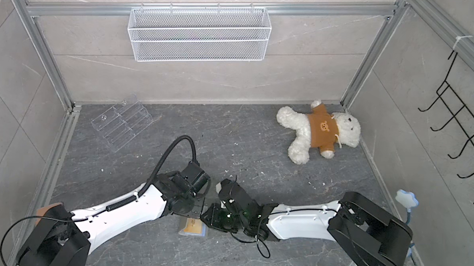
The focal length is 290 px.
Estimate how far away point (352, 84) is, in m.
1.188
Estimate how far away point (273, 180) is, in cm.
100.3
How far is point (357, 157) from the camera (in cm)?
106.6
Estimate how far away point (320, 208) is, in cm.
53.7
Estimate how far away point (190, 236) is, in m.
0.876
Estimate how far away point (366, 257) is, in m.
0.465
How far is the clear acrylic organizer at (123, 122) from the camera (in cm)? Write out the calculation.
Edge pixels: (111, 107), (135, 137)
True size ≈ 14.3 cm
Size in pixels = sqrt((135 - 111)^2 + (137 - 107)^2) = 38 px
Distance from the camera = focal length * true size / size in pixels = 290 * 14.3 / 38 = 109.1 cm
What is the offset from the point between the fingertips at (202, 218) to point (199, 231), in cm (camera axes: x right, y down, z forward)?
-1.0, 3.2, -2.1
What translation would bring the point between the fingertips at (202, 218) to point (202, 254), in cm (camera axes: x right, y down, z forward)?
-0.4, 9.1, -4.8
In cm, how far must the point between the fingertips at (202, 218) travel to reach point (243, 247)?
14.7
